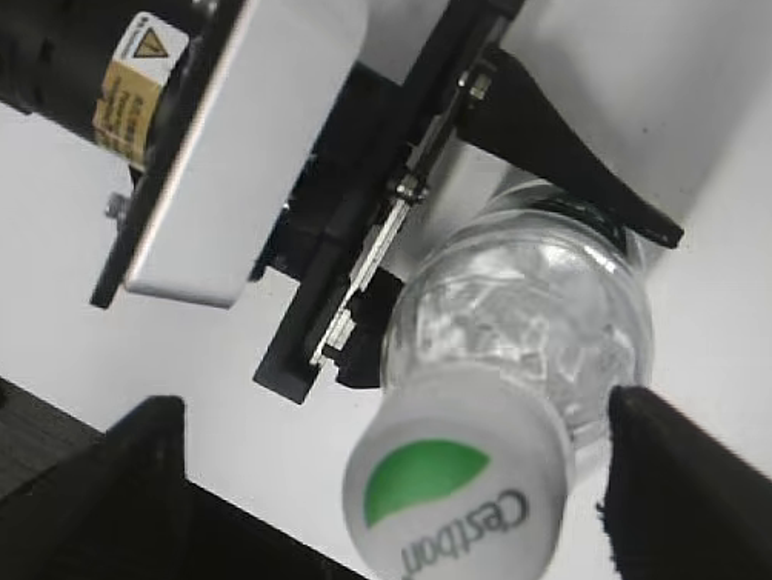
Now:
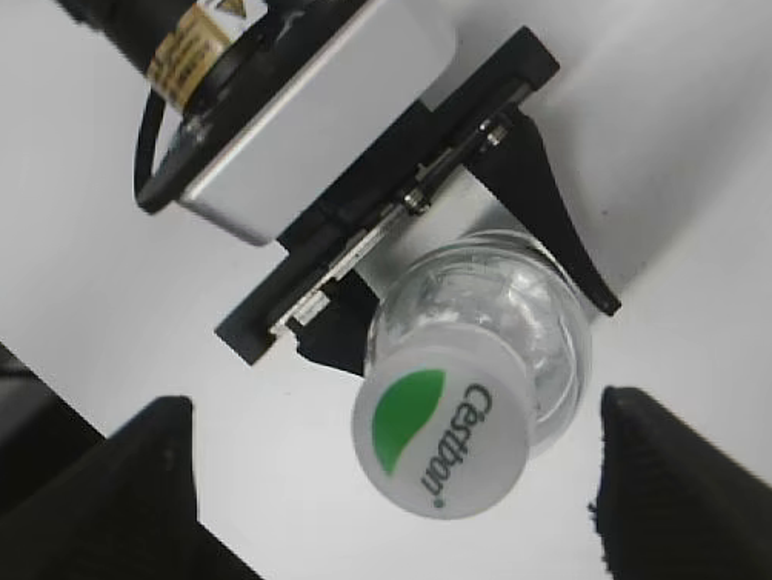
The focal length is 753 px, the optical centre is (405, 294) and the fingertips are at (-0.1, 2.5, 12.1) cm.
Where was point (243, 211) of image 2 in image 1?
[191, 279]
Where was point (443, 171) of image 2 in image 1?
[435, 145]
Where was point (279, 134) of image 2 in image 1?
[198, 189]
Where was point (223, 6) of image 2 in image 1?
[141, 52]
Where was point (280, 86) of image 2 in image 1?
[183, 134]
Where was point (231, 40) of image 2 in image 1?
[161, 84]
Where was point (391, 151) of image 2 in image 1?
[358, 143]
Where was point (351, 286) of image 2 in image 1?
[383, 291]
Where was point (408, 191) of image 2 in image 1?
[398, 181]
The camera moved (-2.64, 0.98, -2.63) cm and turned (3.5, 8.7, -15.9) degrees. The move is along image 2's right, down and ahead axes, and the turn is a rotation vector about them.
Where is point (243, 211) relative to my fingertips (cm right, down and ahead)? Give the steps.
Match in image 1: (191, 279)
Lens distortion: small
With the camera's turn undone = (191, 279) rotated by (-3.5, -8.7, 15.9) degrees = (70, 247)
Shift in x = 70 - 243 = -173 px
Pixels from centre = 70 - 405 = -335 px
Depth = (focal length × move right - pixels from centre × move ahead) / shift = (753 × (-2.64) - (-335) × (-2.63)) / (-173) = (-1987.92 - 881.05) / (-173) = -2868.97 / (-173) = 16.6 cm
Right of the camera = (x - centre x) × depth / focal length = (243 - 405) × 16.6 / 753 = -3.6 cm
Down from the camera = (y - centre y) × depth / focal length = (211 - 294) × 16.6 / 753 = -1.8 cm
From the fingertips = (right, down, depth) - fingertips = (-3.6, -1.8, 16.6) - (-0.1, 2.5, 12.1) = (-3.5, -4.3, 4.5) cm
Between the fingers? no
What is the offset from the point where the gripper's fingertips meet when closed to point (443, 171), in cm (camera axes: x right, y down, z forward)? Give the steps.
Match in image 1: (435, 145)
Lens distortion: small
With the camera's turn undone = (435, 145) rotated by (-3.5, -8.7, 15.9) degrees = (355, 190)
Shift in x = 355 - 443 = -88 px
Pixels from centre = 355 - 405 = -50 px
Depth = (focal length × move right - pixels from centre × move ahead) / shift = (753 × (-2.64) - (-50) × (-2.63)) / (-88) = (-1987.92 - 131.5) / (-88) = -2119.42 / (-88) = 24.1 cm
Right of the camera = (x - centre x) × depth / focal length = (443 - 405) × 24.1 / 753 = 1.2 cm
Down from the camera = (y - centre y) × depth / focal length = (171 - 294) × 24.1 / 753 = -3.9 cm
From the fingertips = (right, down, depth) - fingertips = (1.2, -3.9, 24.1) - (-0.1, 2.5, 12.1) = (1.3, -6.4, 12.0) cm
Between the fingers? no
